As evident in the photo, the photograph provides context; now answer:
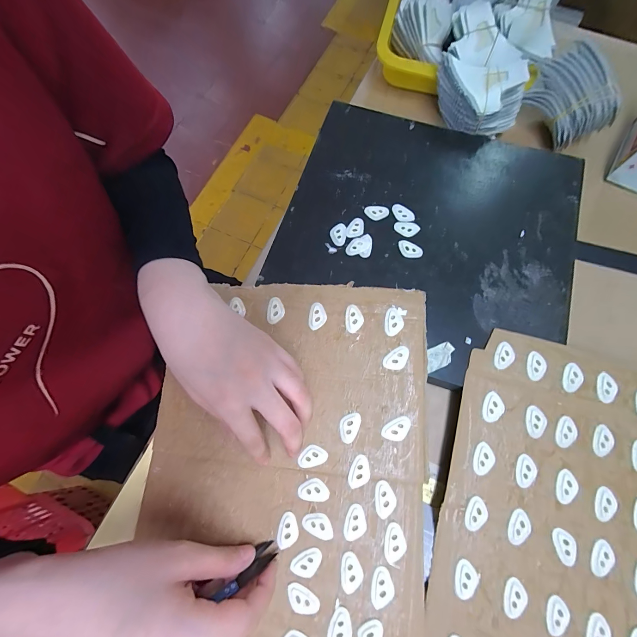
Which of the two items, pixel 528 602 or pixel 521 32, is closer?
pixel 528 602

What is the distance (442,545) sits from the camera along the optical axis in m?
0.25

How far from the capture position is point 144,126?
26.9 centimetres

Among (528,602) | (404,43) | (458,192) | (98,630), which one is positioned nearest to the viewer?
(98,630)

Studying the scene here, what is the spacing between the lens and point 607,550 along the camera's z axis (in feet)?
0.81

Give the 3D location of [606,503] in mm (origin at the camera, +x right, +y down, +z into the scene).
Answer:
(237, 151, 255)

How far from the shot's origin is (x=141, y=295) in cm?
22.7

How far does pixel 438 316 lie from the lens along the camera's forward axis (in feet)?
1.00

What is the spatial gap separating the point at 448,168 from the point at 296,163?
1027 millimetres

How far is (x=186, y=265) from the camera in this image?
0.801 feet

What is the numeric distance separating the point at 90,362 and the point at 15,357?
5.7 centimetres

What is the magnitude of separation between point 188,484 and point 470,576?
24.3cm

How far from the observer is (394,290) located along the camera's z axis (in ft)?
0.95

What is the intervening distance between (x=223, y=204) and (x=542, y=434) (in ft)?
3.95

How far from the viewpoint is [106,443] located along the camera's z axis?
1.145ft

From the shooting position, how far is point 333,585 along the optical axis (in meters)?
0.24

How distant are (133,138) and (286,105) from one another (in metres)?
1.41

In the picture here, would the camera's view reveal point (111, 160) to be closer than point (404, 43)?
Yes

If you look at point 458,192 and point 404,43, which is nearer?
point 458,192

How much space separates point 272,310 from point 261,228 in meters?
0.94

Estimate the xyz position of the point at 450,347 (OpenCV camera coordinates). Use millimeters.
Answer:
(125, 27, 293)

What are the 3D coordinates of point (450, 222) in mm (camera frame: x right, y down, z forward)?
(144, -105, 334)

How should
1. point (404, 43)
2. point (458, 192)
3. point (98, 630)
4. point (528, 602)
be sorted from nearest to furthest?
1. point (98, 630)
2. point (528, 602)
3. point (458, 192)
4. point (404, 43)
